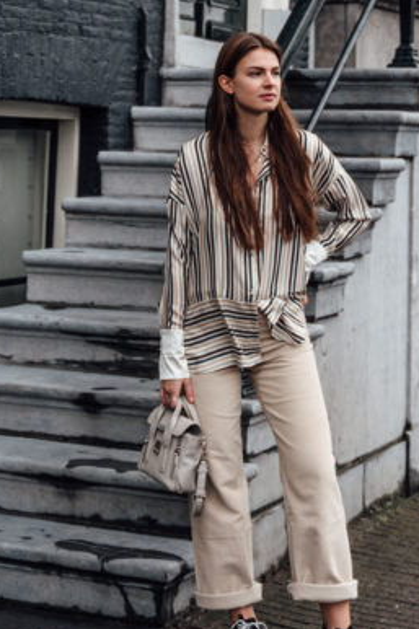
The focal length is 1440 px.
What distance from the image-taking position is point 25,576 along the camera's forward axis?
533cm

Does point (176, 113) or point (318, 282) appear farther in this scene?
point (176, 113)

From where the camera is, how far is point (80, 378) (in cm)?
608

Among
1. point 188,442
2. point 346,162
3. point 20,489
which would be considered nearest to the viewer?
point 188,442

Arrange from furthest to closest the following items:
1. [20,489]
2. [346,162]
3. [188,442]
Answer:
[346,162] > [20,489] > [188,442]

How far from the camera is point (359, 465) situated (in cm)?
667

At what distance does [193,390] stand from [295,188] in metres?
0.72

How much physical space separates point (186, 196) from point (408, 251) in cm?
278

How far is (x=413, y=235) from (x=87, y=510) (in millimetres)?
2439

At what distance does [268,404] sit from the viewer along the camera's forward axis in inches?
185

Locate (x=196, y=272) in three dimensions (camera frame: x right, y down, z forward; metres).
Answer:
(-0.04, -0.13, 4.63)

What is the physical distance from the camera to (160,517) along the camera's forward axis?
5.42 m

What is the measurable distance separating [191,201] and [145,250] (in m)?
2.30

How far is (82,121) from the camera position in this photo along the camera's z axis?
7.55 m

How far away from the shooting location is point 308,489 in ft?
15.3

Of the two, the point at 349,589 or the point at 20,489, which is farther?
the point at 20,489

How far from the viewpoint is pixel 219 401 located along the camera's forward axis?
4.63 meters

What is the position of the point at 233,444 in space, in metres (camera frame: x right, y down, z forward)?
(0.08, 0.41, 4.67)

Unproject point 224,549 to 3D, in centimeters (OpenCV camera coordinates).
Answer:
(5, 75, 469)

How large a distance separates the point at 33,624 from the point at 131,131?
330 cm

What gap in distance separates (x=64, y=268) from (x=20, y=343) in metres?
0.43

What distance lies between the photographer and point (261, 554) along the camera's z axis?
18.8ft

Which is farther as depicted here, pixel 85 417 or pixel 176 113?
pixel 176 113
